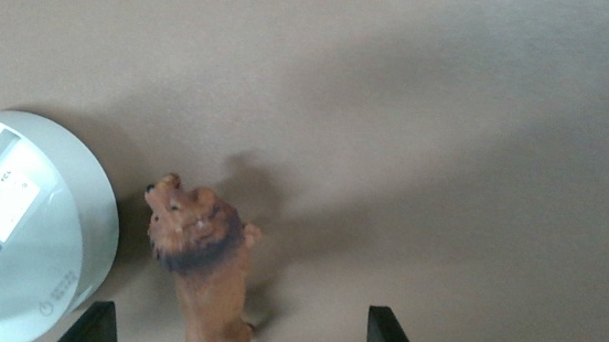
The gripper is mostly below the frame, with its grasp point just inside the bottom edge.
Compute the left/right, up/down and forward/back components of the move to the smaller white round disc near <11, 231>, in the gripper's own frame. 11.6 cm to the left, 2.8 cm up and 4.7 cm forward
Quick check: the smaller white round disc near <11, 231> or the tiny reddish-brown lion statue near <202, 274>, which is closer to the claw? the tiny reddish-brown lion statue
